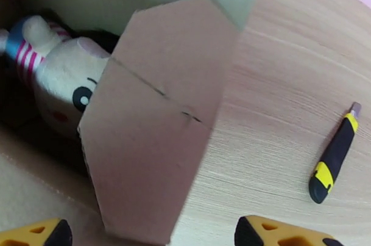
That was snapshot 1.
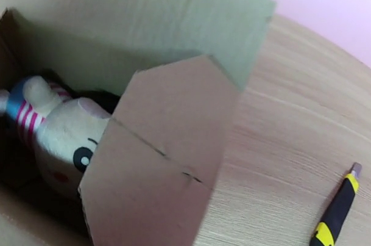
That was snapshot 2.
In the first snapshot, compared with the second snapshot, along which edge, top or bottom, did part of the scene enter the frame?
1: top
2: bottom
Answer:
2: bottom
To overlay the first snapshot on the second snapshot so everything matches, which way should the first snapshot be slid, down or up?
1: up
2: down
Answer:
2: down
